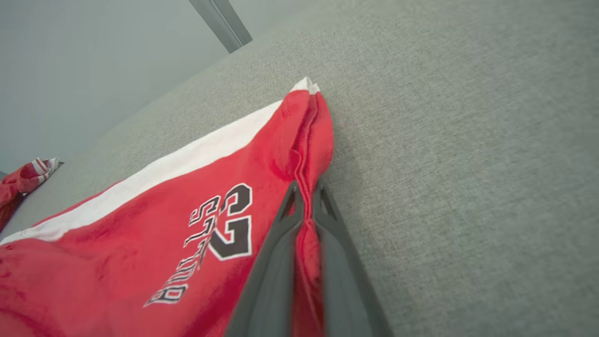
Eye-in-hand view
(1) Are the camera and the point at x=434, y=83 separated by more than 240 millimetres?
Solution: Nope
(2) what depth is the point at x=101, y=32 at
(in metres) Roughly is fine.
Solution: About 0.52 metres
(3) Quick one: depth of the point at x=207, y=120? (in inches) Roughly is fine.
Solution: About 9 inches
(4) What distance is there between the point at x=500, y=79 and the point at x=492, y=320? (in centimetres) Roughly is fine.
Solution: About 12 centimetres
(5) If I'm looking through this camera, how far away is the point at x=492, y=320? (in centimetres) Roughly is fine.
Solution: About 8 centimetres
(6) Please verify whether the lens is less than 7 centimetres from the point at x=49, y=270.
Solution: Nope
